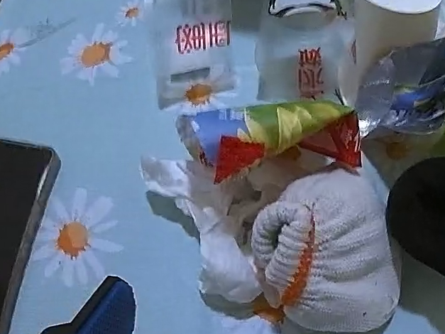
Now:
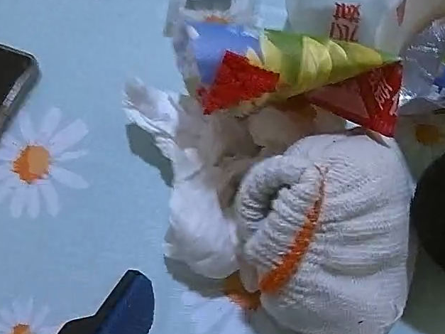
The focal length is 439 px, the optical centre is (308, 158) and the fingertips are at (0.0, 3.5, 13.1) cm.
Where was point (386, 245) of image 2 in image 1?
[371, 251]
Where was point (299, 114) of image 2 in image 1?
[285, 159]
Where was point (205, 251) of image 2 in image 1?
[234, 282]
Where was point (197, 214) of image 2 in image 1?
[222, 255]
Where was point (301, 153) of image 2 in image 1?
[292, 196]
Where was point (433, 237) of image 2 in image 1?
[408, 239]
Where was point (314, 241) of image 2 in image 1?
[315, 259]
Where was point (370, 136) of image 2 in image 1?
[344, 169]
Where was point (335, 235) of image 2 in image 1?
[329, 252]
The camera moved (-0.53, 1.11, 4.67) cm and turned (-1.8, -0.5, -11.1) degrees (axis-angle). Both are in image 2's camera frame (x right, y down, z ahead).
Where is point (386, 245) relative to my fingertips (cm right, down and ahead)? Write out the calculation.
Match in image 1: (371, 251)
Lens distortion: small
Corrected for the turn = (371, 251) rotated by (1.8, 0.5, 11.1) degrees = (357, 248)
Disparity in x = 357 - 386 = -29 px
Pixels from centre = 357 - 308 = 49 px
Depth = (focal length · move right - pixels from centre · move ahead) / disparity = (439 · (-0.53) - 49 · 4.67) / (-29) = (-232.67 - 228.83) / (-29) = -461.5 / (-29) = 15.9 cm
Right of the camera = (x - centre x) · depth / focal length = (386 - 308) · 15.9 / 439 = 2.8 cm
Down from the camera = (y - centre y) · depth / focal length = (245 - 158) · 15.9 / 439 = 3.2 cm
Offset = (right, down, depth) - fingertips = (2.8, 3.2, 15.9) - (0.0, 3.5, 13.1) = (2.8, -0.3, 2.8) cm
Between the fingers? no
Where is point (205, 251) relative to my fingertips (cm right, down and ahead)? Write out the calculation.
Match in image 1: (234, 282)
Lens distortion: too large to triangulate
Depth by eye ≈ 16.3 cm
Right of the camera ≈ -4.0 cm
Down from the camera ≈ 3.6 cm
Offset = (right, down, depth) - fingertips = (-4.0, 3.6, 16.3) - (0.0, 3.5, 13.1) = (-4.0, 0.1, 3.2) cm
Between the fingers? no
